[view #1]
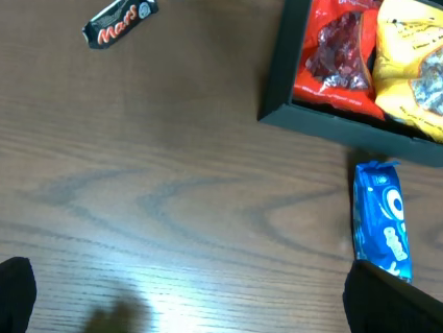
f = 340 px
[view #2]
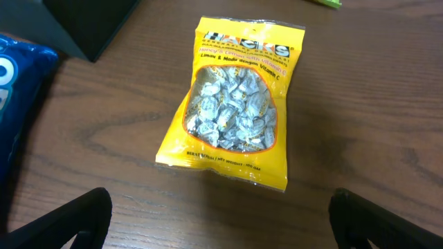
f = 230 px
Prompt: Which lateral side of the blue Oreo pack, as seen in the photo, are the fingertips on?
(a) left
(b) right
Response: b

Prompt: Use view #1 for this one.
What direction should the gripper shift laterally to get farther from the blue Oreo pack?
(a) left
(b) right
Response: a

